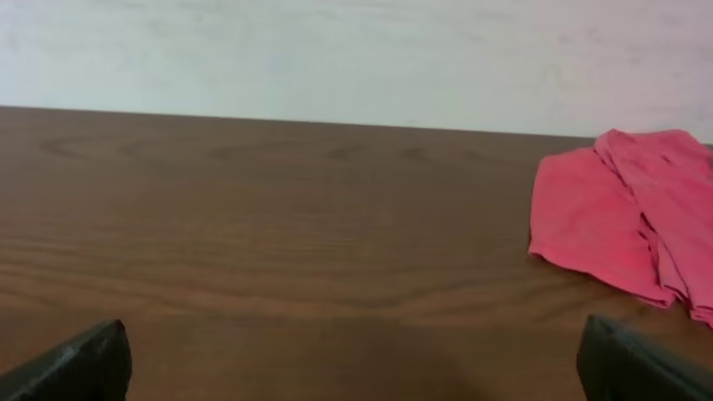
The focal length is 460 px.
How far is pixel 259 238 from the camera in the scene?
0.392 m

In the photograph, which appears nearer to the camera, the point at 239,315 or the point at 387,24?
the point at 239,315

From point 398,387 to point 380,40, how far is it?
403 mm

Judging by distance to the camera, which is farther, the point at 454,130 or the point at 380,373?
the point at 454,130

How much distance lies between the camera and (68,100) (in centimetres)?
58.2

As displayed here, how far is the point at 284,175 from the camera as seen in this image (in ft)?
1.592

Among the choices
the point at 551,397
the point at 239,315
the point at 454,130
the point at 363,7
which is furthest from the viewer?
the point at 454,130

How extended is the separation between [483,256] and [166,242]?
267mm

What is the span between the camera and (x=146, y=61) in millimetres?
553

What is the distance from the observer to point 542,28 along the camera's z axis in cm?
53.9

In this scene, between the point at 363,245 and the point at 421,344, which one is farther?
the point at 363,245

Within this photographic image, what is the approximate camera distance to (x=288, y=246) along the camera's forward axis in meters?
0.385

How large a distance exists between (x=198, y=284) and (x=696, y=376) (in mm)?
321

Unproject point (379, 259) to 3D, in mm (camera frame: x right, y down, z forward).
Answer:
(18, 49, 381)

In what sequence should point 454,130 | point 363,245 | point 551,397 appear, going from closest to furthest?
1. point 551,397
2. point 363,245
3. point 454,130

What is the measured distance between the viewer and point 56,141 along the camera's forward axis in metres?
0.516

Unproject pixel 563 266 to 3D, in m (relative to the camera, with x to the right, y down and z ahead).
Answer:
(0.172, 0.055, 0.383)

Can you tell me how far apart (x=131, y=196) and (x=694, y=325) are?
0.483m

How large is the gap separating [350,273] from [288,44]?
314 millimetres

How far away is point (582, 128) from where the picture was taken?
0.609 metres

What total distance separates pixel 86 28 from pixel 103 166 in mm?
188

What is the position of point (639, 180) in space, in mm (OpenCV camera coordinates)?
(311, -22, 503)

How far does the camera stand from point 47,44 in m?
0.542
